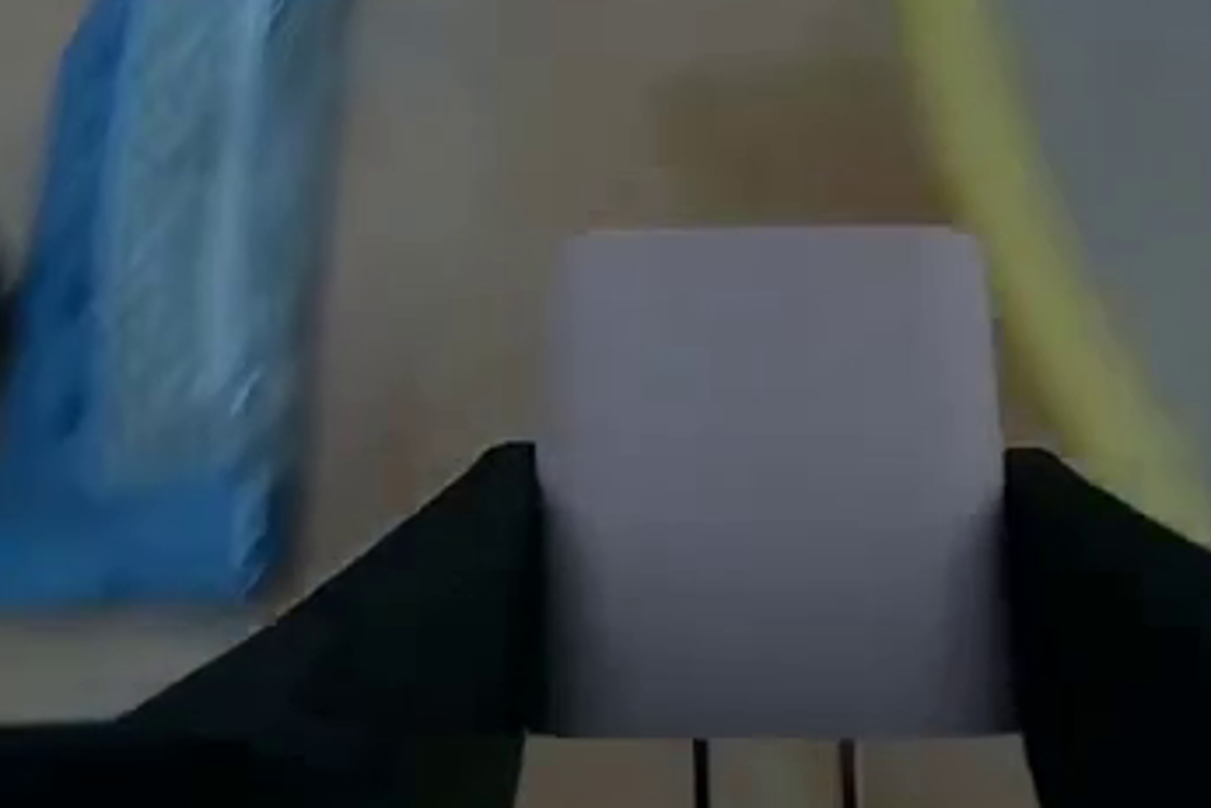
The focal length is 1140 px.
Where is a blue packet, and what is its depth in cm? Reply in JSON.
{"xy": [138, 498], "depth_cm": 13.3}
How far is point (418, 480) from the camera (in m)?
0.150
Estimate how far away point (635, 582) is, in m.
0.088
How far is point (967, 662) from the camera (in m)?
0.087
